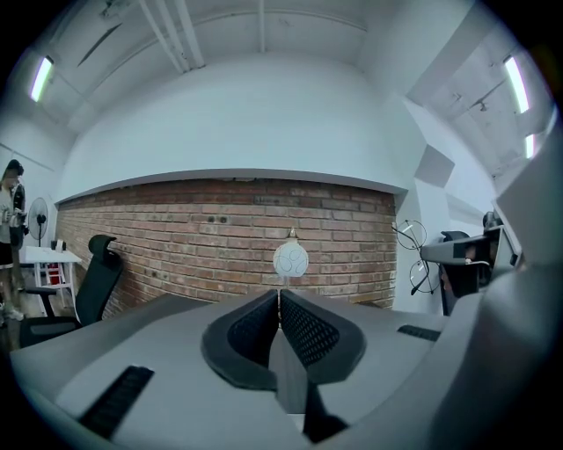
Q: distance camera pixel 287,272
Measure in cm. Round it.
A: 44 cm
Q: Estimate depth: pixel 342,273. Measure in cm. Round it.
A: 66 cm
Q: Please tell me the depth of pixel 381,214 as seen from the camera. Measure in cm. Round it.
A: 72 cm
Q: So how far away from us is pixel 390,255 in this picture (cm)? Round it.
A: 69 cm
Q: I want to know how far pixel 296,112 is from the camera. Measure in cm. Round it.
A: 63 cm
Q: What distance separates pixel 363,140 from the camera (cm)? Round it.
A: 63 cm
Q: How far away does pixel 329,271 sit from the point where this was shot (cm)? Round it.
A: 66 cm
